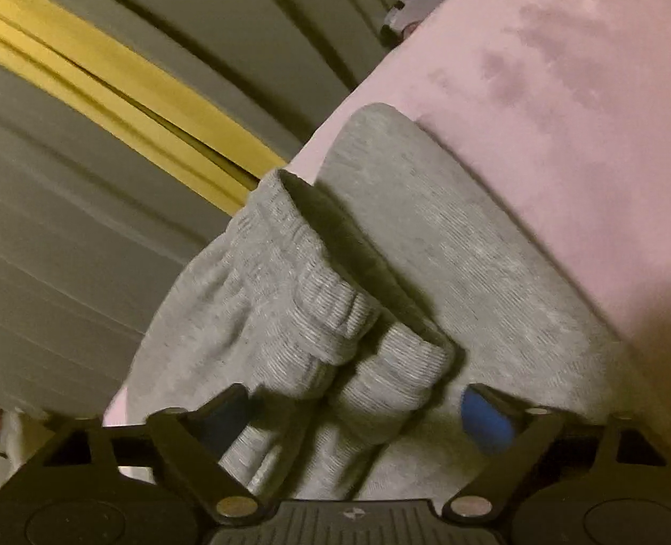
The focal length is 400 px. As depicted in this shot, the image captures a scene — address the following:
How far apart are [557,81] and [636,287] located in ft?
0.480

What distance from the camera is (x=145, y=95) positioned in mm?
865

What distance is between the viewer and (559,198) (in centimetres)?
16.8

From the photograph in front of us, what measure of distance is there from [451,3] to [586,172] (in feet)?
1.013

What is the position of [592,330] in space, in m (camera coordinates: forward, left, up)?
(0.104, -0.080, -0.017)

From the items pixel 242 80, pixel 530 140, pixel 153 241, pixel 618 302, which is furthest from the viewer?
pixel 153 241

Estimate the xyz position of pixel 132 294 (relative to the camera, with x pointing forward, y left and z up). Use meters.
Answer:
(1.133, 0.638, -0.060)

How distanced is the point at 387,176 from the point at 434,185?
0.025 m

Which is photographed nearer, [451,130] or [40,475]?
[40,475]

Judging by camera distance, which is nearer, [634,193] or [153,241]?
[634,193]

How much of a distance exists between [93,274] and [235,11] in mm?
849

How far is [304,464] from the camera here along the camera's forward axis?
0.136 meters

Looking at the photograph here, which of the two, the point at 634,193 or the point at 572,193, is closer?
the point at 634,193

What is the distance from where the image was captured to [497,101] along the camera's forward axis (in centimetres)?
22.8

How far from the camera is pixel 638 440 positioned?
6.5 centimetres

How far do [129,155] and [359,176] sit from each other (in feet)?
3.127

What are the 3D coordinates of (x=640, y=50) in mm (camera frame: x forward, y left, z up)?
(155, -178, 138)

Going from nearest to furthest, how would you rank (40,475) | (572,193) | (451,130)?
(40,475) → (572,193) → (451,130)

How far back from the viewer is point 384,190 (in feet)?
0.613

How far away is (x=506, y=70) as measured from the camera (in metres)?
0.235

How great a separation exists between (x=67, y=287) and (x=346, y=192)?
3.965 feet

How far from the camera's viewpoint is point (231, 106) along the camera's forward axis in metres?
0.920

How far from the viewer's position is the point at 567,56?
19.8 cm
